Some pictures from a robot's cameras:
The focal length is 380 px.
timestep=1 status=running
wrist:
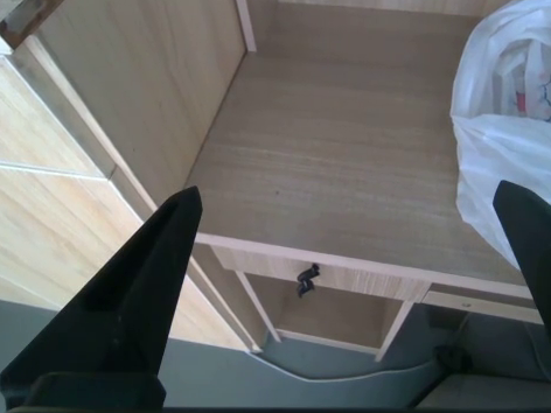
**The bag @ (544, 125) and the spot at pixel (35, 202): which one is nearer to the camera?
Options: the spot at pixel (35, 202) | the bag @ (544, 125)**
the bag @ (544, 125)

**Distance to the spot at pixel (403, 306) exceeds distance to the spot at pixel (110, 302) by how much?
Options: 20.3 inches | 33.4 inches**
20.3 inches

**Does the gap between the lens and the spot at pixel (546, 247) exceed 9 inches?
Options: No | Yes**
No

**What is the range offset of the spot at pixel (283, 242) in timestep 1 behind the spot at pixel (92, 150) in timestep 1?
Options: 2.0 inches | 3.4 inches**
3.4 inches

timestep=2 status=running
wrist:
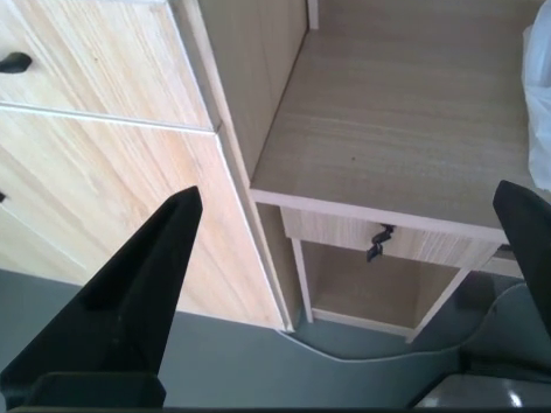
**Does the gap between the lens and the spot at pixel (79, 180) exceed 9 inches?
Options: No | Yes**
Yes

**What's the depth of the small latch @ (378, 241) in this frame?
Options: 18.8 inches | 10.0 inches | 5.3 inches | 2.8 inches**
18.8 inches

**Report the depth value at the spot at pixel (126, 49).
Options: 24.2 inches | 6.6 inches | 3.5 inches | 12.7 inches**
12.7 inches

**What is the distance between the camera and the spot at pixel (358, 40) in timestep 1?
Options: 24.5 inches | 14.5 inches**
24.5 inches

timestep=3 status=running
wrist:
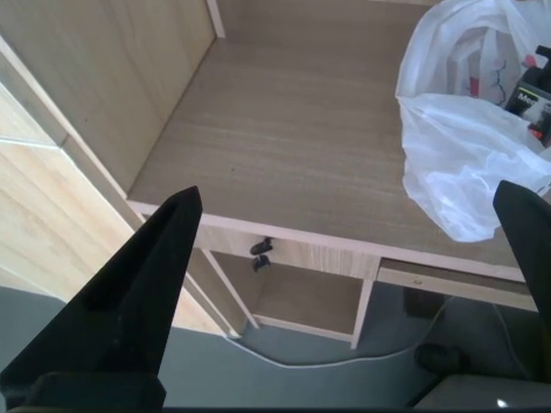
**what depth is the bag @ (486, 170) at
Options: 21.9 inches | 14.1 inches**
14.1 inches

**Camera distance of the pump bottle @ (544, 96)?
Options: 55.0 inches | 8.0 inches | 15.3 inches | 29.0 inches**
15.3 inches

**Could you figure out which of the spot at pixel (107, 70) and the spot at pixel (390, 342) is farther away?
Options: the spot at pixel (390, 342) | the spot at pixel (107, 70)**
the spot at pixel (390, 342)

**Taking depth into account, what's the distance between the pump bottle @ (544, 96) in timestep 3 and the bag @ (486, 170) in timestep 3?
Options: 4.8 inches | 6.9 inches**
4.8 inches

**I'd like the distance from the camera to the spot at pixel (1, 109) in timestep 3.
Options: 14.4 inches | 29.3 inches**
14.4 inches

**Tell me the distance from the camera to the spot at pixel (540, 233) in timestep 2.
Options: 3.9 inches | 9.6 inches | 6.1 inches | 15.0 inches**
3.9 inches

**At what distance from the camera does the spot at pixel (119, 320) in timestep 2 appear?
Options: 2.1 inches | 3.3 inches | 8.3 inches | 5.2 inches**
3.3 inches

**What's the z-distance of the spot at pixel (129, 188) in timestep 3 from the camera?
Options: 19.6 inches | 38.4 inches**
19.6 inches

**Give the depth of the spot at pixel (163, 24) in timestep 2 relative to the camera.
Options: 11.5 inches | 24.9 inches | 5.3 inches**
11.5 inches

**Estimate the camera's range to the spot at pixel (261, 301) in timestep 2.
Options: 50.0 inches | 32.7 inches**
32.7 inches

